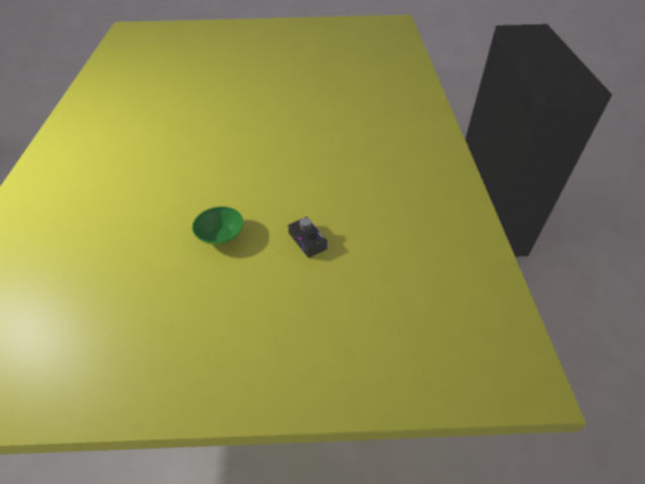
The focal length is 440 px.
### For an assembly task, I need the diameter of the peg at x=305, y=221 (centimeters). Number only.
2

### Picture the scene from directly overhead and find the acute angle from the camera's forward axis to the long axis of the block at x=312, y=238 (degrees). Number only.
31

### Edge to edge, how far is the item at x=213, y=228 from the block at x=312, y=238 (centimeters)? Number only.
8

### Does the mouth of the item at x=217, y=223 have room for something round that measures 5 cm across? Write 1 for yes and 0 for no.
1

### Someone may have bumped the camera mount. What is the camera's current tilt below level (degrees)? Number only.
48

